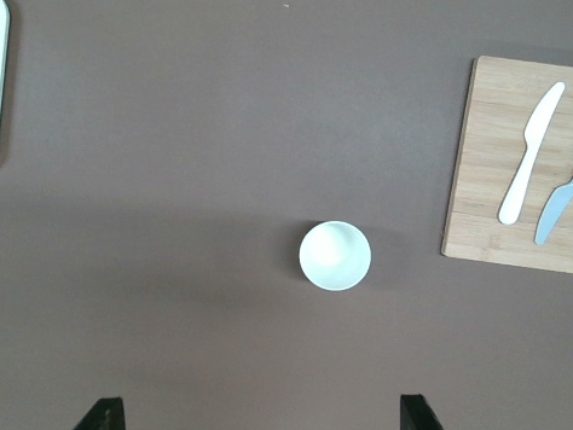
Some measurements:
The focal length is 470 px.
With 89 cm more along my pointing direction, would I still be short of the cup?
no
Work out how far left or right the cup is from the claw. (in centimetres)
right by 6.5
